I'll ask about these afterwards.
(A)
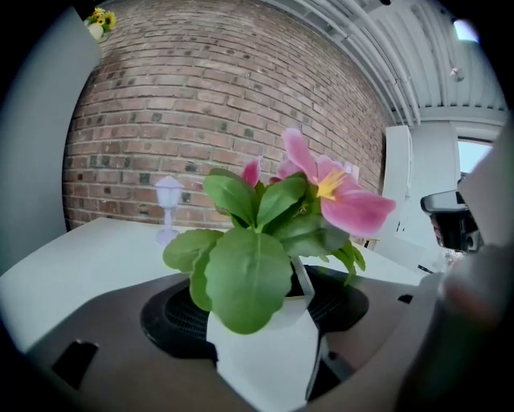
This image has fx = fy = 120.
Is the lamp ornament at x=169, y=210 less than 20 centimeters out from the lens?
No.
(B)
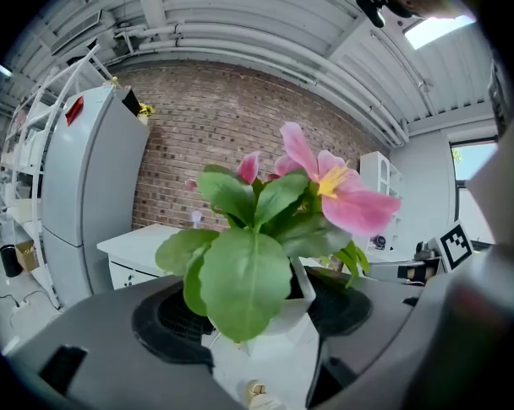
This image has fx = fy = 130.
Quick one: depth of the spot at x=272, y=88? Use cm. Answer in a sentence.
Its depth is about 109.2 centimeters.
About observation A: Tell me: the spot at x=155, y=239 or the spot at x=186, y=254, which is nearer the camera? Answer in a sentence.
It's the spot at x=186, y=254.
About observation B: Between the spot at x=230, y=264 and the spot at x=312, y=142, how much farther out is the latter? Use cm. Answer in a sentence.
The spot at x=312, y=142 is 115.6 centimeters farther back.
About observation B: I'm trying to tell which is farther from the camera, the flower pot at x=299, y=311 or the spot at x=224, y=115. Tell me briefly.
Farther: the spot at x=224, y=115
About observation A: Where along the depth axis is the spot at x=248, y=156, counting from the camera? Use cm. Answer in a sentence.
It's 46.8 centimeters away.
